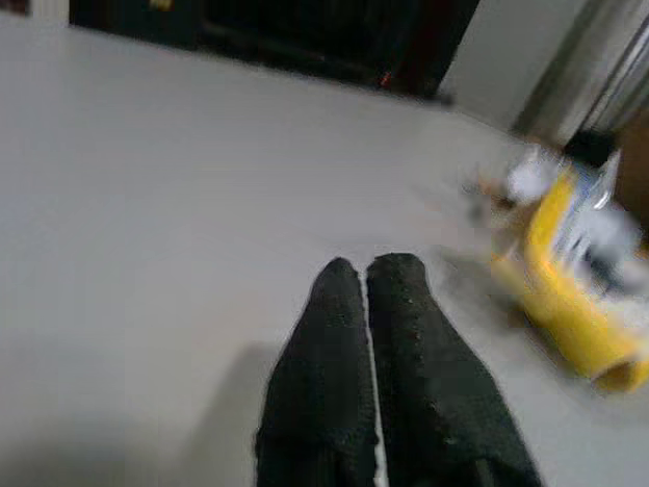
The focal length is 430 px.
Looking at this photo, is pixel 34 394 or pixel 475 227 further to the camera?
pixel 475 227

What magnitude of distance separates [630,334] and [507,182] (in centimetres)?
22.3

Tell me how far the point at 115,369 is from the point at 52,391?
15mm

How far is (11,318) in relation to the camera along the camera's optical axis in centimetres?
11.9

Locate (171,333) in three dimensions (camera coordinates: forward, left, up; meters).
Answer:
(0.134, 0.049, -0.029)

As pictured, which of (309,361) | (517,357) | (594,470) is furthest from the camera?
(517,357)

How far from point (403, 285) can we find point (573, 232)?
0.624ft

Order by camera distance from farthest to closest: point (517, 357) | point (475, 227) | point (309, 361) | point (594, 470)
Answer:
point (475, 227) → point (517, 357) → point (594, 470) → point (309, 361)

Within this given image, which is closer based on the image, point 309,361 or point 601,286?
point 309,361

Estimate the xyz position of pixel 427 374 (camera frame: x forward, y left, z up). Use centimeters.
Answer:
(6.2, -1.5, -1.9)

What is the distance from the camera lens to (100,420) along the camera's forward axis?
4.02 inches

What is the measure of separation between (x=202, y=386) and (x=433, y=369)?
8.1 centimetres

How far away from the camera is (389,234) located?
26.3 centimetres

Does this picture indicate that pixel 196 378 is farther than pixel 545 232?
No

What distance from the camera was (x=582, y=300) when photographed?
192 millimetres

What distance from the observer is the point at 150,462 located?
0.098 m

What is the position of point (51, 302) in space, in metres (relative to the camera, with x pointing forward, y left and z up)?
(0.129, 0.084, -0.018)

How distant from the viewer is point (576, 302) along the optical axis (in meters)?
0.191

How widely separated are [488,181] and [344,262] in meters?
0.341

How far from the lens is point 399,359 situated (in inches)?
2.60

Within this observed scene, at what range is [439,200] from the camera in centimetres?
36.3

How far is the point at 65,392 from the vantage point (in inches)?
4.15

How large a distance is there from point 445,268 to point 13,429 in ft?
0.686
